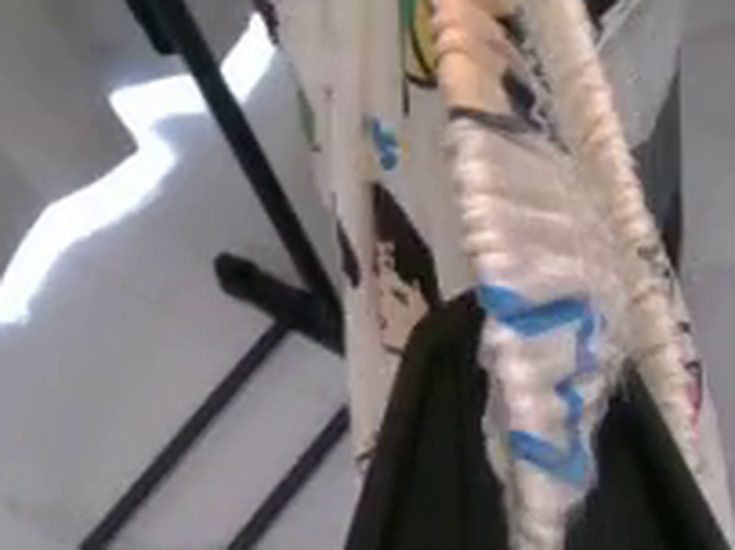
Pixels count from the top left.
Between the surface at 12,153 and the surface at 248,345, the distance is 0.38 metres.
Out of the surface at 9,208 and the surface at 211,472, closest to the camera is the surface at 211,472.
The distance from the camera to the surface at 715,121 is 1.32 metres.
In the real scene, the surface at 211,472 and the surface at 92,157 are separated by 0.49 metres, point to point.
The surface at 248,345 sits 1.30 metres from the camera.
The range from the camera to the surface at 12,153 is 1.41 metres.
